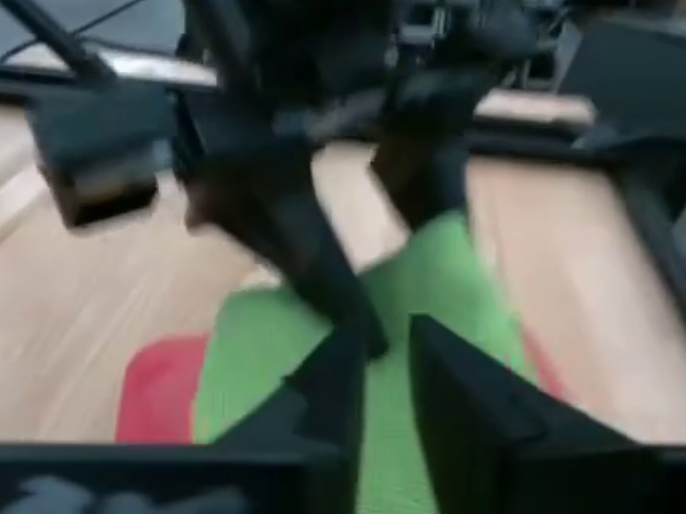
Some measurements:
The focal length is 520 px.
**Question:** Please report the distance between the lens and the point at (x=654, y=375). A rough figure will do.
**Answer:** Somewhere near 319 millimetres.

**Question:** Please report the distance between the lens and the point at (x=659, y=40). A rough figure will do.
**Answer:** Somewhere near 1604 millimetres.

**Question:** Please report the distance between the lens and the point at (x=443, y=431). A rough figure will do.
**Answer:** Somewhere near 82 millimetres.

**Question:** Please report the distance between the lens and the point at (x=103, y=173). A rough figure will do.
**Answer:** Somewhere near 142 millimetres.

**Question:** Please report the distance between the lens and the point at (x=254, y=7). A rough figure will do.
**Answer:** Somewhere near 157 millimetres.

